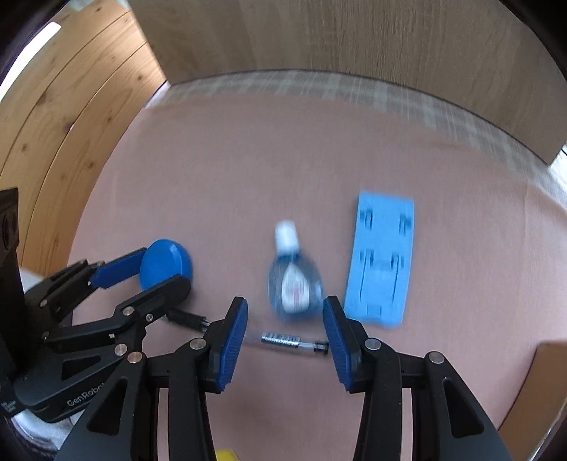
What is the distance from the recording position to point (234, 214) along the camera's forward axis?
15.8 cm

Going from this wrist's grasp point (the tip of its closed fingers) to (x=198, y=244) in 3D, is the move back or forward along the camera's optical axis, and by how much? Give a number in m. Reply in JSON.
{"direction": "forward", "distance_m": 0.030}

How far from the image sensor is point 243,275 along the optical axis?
0.476 feet

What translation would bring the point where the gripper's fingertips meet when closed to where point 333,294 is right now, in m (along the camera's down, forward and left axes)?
(-0.007, 0.000, -0.028)

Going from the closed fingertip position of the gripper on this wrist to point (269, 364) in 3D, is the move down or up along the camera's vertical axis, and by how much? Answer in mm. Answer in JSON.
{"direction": "down", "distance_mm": 40}

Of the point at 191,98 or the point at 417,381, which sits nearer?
the point at 417,381

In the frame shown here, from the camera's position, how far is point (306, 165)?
15.6 centimetres

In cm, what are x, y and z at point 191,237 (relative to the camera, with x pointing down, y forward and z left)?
(-0.6, 16.2, 7.3)

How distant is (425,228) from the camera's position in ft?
0.410

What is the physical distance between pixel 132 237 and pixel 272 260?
0.151m

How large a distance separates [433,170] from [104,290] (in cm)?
33.3

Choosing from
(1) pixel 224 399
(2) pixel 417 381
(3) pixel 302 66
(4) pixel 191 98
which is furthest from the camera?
(4) pixel 191 98

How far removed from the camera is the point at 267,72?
0.202 metres

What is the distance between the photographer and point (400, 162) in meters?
0.140

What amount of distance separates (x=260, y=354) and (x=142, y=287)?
0.361 feet

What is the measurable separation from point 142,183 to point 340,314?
0.759ft

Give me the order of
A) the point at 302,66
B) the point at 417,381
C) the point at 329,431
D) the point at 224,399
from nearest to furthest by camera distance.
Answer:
the point at 417,381, the point at 329,431, the point at 224,399, the point at 302,66

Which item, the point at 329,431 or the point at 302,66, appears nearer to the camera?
the point at 329,431

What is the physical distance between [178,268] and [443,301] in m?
0.184

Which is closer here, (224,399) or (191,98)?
(224,399)

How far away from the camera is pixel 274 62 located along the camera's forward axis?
0.615ft

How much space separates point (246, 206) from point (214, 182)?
0.041 metres

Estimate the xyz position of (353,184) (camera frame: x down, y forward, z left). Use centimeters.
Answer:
(-4.2, 14.4, -4.8)

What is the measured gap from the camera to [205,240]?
159 millimetres

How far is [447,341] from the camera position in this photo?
0.103 m

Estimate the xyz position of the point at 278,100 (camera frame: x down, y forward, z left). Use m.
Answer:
(-0.141, 0.181, 0.006)

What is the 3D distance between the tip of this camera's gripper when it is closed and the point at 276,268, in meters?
0.023
